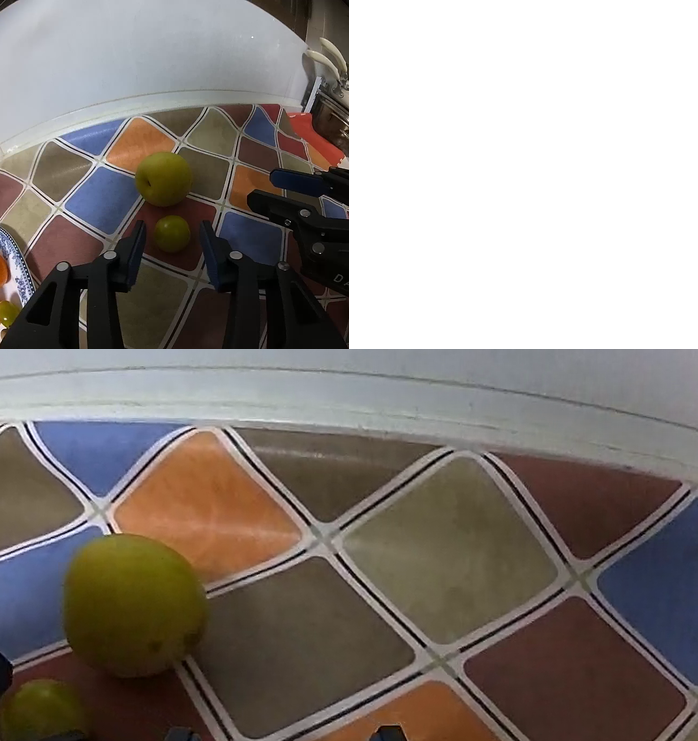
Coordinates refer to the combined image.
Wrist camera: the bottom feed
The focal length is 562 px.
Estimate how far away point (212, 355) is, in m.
0.241
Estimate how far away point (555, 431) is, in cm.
22.0
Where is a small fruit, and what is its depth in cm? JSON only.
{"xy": [42, 706], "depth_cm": 15.6}
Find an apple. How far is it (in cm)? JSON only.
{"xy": [133, 602], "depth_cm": 16.6}
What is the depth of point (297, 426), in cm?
23.0
